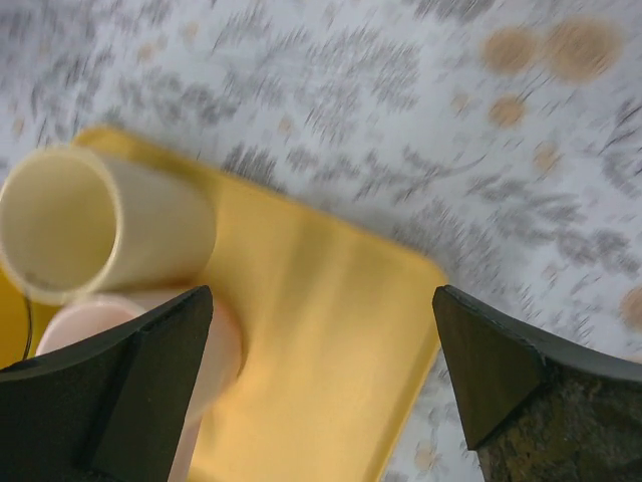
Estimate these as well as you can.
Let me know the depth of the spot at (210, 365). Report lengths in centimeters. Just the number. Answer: 23.1
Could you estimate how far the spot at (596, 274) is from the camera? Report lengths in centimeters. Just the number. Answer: 23.1
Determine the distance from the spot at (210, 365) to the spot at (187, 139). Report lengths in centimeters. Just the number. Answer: 16.5
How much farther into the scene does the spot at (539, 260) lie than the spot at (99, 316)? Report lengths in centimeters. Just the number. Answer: 3.2
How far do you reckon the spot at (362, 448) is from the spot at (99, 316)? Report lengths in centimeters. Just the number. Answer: 18.0
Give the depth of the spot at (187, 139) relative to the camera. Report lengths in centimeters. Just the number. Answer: 29.1
